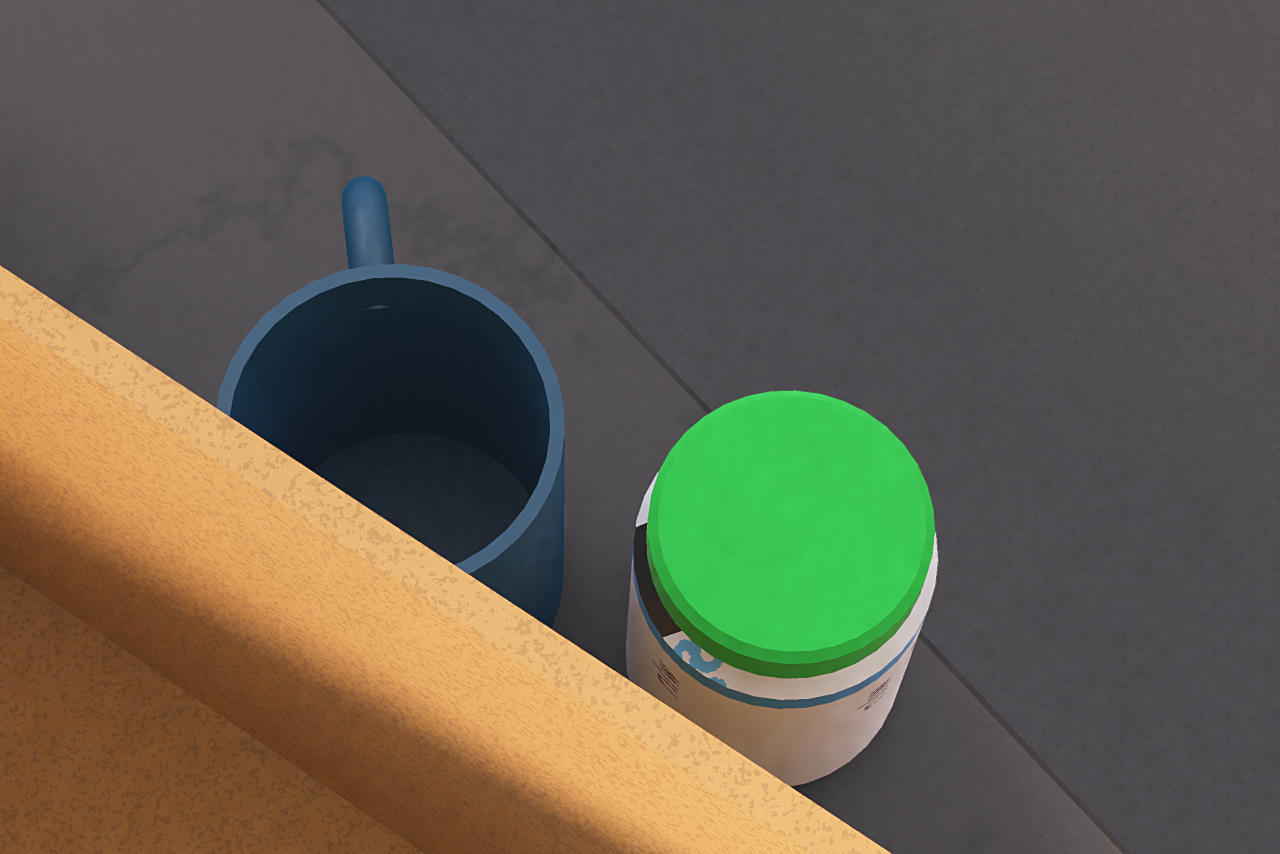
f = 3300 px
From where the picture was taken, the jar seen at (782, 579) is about 664 millimetres away.
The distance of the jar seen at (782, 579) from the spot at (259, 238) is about 196 millimetres.
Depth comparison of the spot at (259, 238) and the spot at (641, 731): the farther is the spot at (259, 238).
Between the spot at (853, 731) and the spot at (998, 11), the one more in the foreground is the spot at (853, 731).
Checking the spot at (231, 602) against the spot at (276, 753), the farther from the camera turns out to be the spot at (276, 753).
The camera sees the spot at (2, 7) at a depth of 817 millimetres.
